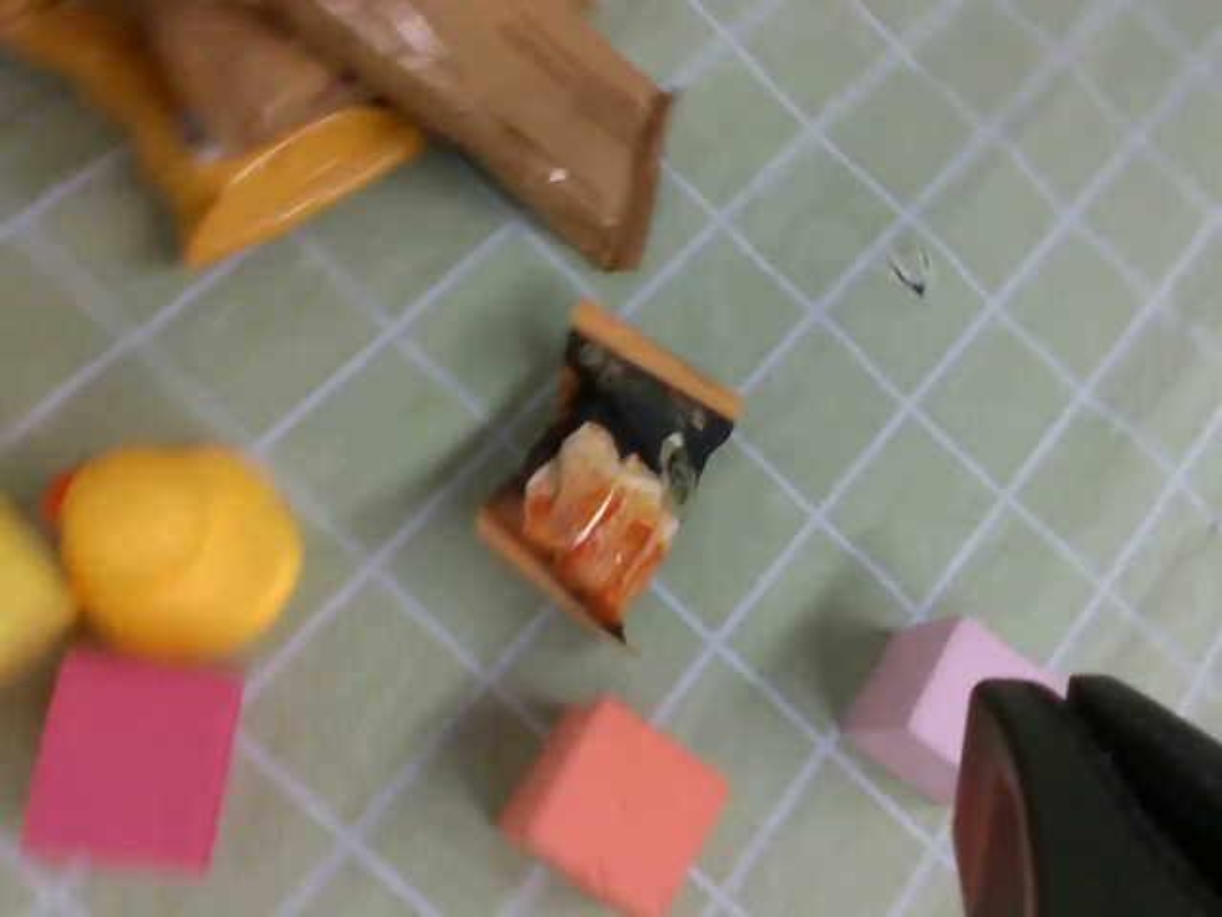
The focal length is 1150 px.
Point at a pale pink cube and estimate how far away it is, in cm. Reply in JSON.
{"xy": [917, 698], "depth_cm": 29.9}
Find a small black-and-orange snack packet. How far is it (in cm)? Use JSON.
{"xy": [615, 484], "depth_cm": 29.9}
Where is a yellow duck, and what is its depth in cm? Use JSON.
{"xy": [178, 551], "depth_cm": 25.3}
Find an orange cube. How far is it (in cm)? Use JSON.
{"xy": [615, 809], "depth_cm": 26.3}
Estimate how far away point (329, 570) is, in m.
0.30
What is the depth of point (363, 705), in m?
0.29
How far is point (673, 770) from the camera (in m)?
0.27
